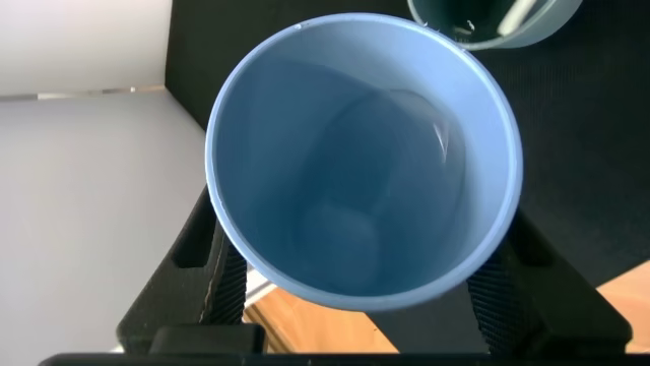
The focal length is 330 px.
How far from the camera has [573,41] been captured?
7.92 inches

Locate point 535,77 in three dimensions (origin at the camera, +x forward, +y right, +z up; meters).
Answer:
(0.219, 0.146, 0.070)

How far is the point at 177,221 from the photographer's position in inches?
17.33

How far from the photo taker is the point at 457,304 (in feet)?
1.000

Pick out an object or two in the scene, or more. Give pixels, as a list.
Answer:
- wooden floor [304,325]

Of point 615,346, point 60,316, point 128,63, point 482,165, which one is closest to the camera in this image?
point 615,346

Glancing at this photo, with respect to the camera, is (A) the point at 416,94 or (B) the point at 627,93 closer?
(A) the point at 416,94

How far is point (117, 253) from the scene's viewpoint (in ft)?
1.260

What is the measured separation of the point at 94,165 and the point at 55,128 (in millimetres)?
81

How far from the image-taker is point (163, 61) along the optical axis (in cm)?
56.1

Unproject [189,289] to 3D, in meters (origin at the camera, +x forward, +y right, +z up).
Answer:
(0.073, -0.029, -0.024)

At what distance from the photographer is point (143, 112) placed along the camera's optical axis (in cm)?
53.7

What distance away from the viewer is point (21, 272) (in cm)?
33.4

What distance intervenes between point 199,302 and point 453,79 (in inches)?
3.32

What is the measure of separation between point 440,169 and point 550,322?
0.054 metres

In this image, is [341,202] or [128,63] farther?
[128,63]

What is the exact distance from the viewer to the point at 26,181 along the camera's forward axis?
0.391 metres

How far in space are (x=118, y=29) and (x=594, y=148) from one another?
585 millimetres
